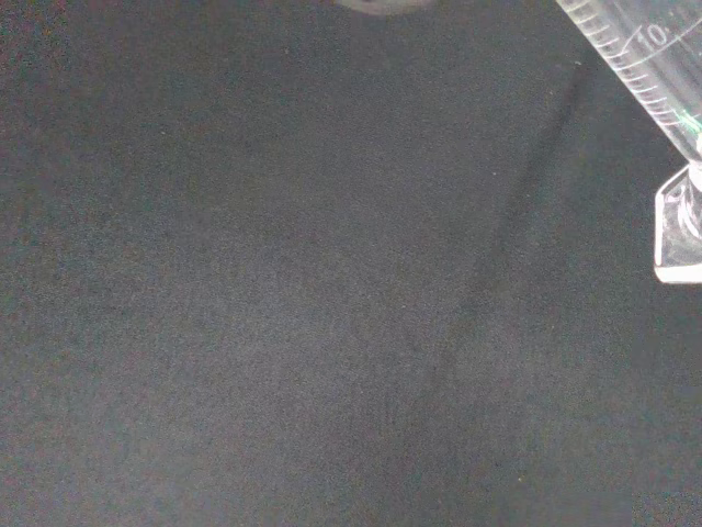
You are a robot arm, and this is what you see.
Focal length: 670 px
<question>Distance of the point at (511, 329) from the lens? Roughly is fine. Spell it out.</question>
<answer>three hundred ten millimetres</answer>
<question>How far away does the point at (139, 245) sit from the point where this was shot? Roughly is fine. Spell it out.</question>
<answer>two hundred seventy-four millimetres</answer>
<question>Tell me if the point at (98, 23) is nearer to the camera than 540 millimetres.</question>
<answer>yes</answer>
